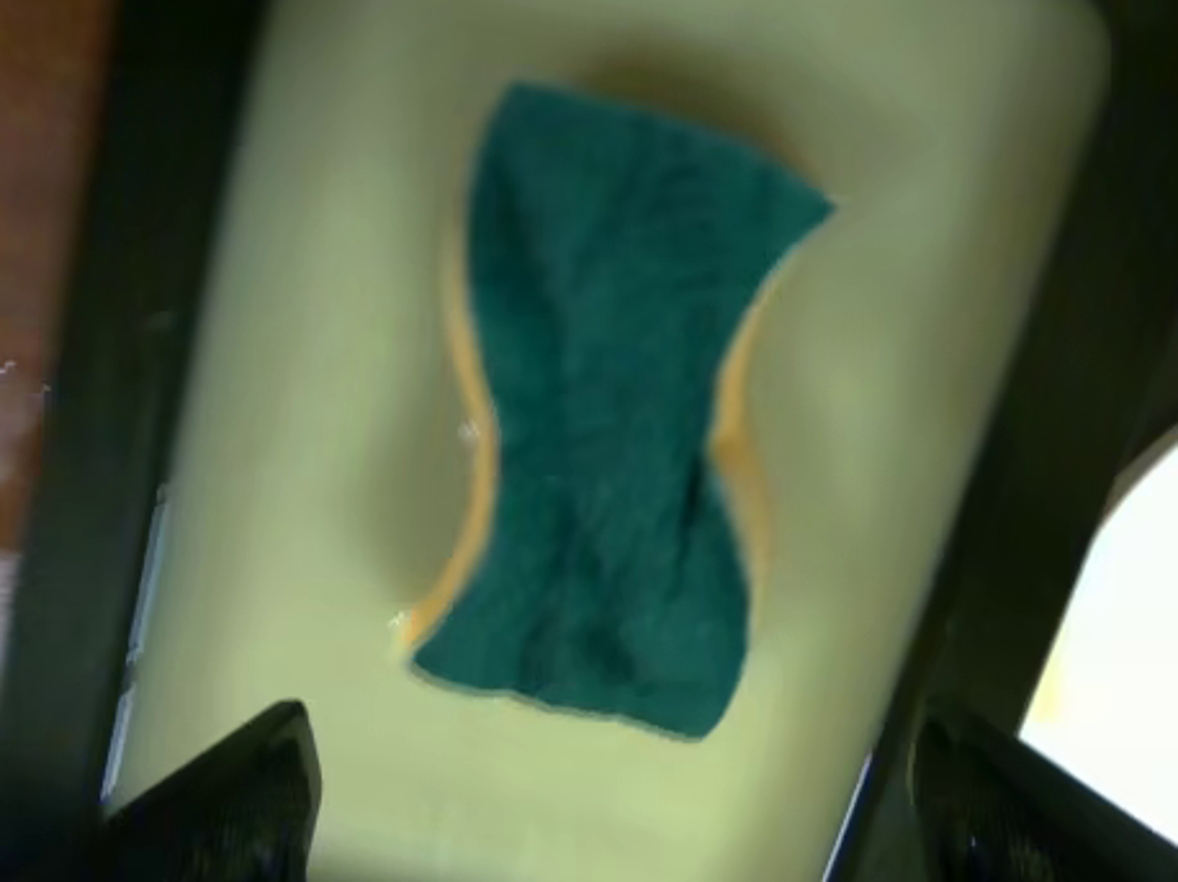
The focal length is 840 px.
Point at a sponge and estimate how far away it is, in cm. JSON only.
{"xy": [636, 217], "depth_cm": 15.1}
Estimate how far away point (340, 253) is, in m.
0.18
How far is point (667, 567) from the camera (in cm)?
16.5
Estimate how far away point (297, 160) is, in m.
0.18
